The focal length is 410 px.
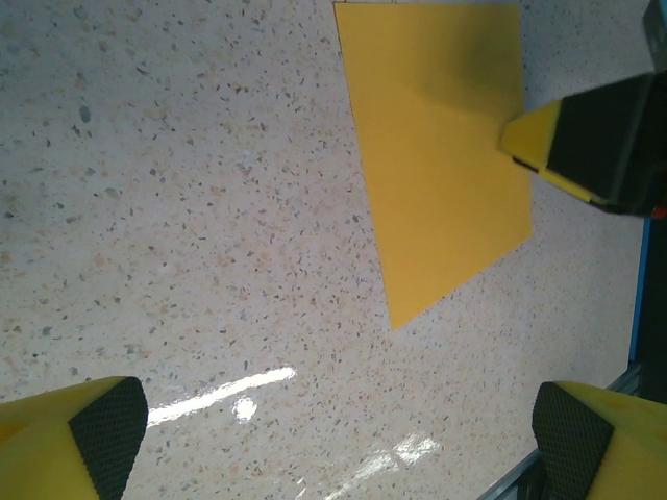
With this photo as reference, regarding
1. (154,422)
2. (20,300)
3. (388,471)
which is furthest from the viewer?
(388,471)

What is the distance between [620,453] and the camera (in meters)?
0.07

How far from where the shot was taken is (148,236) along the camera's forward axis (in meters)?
0.16

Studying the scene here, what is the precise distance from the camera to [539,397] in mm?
91

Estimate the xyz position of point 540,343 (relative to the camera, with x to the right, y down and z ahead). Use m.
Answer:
(0.210, 0.095, 0.409)

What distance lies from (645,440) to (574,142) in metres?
0.18

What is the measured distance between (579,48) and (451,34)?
0.21 meters

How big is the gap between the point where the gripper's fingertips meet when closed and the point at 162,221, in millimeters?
109

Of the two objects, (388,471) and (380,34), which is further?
(388,471)

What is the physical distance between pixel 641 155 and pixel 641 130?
12mm

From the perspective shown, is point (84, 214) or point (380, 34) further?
point (380, 34)

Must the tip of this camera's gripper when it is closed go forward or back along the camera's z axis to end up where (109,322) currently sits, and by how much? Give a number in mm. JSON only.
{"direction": "forward", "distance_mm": 62}

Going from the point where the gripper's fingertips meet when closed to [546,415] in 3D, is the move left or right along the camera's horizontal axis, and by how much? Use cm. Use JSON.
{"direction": "right", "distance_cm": 4.5}

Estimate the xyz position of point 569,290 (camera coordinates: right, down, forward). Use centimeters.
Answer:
(25.9, 4.5, 44.1)

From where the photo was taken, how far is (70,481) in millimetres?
70

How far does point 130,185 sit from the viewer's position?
15.4 centimetres

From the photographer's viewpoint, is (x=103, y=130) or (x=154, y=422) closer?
(x=103, y=130)

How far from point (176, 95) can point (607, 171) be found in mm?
200

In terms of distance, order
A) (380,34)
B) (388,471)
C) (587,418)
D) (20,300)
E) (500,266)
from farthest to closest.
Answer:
(500,266)
(388,471)
(380,34)
(20,300)
(587,418)

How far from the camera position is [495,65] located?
0.30m

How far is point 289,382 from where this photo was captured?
213 mm

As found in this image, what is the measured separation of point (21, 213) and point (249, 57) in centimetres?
10.8

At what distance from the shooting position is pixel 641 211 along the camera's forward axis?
0.23 m

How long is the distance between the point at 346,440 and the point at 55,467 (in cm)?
20.3

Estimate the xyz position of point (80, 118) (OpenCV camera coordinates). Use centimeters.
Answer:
(-8.9, -4.6, 14.1)

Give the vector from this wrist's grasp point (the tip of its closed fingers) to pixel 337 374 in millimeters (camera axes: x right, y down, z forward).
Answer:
(1, 38, 141)

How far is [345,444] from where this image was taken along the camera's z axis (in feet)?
0.80
